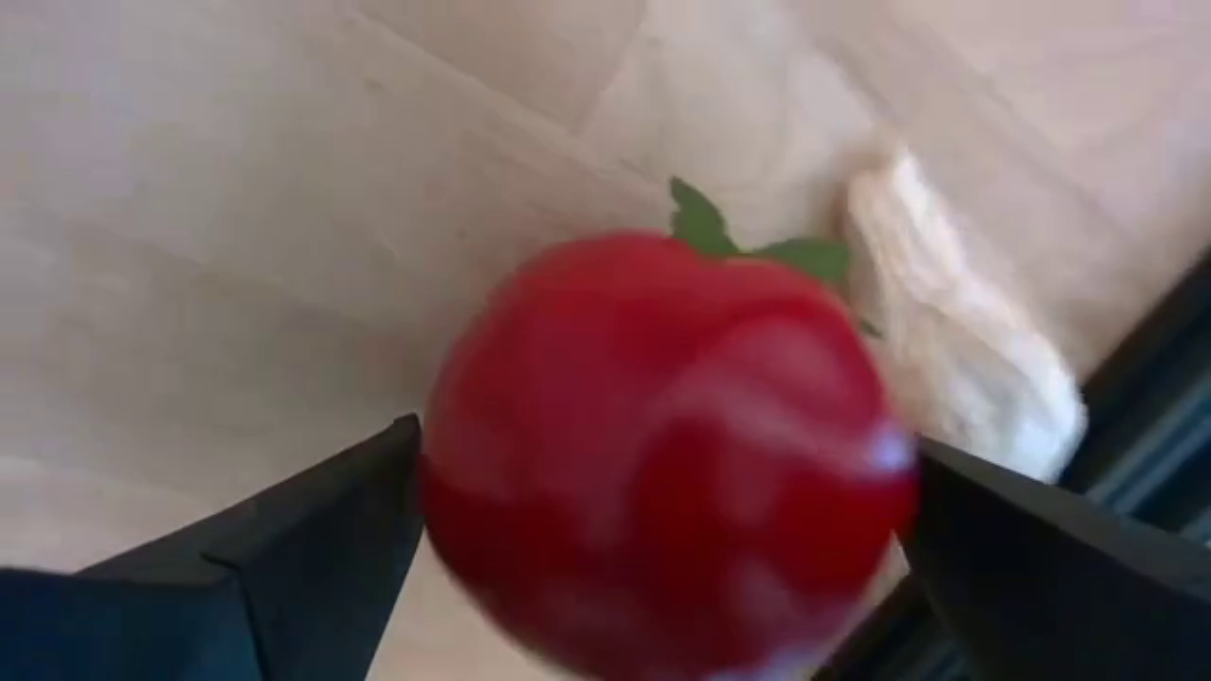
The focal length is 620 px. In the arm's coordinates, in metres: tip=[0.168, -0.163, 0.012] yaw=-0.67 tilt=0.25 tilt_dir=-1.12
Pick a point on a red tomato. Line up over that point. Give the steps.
Red tomato: at (663, 454)
Where the gripper would land: (666, 448)
Gap right in the image ≈ -0.010 m
Gap up in the image ≈ 0.021 m
Image right, in the arm's axes = (cos(yaw), sin(yaw)) = (cos(-0.67), sin(-0.67)) = (0.784, -0.621)
Image up, in the arm's axes = (-sin(yaw), cos(yaw)) = (0.621, 0.784)
Move = gap right × image right + gap up × image up = -0.010 × (0.784, -0.621) + 0.021 × (0.621, 0.784) = (0.005, 0.023) m
Goal = tip + move = (0.168, -0.163) + (0.005, 0.023) = (0.173, -0.140) m
Distance to move = √(0.005² + 0.023²) = 0.024 m
Already lined up (within 0.02 m)? 0.024 ≥ 0.02, so no
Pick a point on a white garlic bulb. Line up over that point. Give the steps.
White garlic bulb: at (956, 322)
Where the gripper would land: (666, 448)
Gap right in the image ≈ 0.058 m
Gap up in the image ≈ 0.018 m
Image right, in the arm's axes = (cos(yaw), sin(yaw)) = (cos(-0.67), sin(-0.67)) = (0.784, -0.621)
Image up, in the arm's axes = (-sin(yaw), cos(yaw)) = (0.621, 0.784)
Move = gap right × image right + gap up × image up = 0.058 × (0.784, -0.621) + 0.018 × (0.621, 0.784) = (0.057, -0.022) m
Goal = tip + move = (0.168, -0.163) + (0.057, -0.022) = (0.225, -0.185) m
Distance to move = √(0.057² + (-0.022)²) = 0.061 m
Already lined up (within 0.02 m)? 0.061 ≥ 0.02, so no
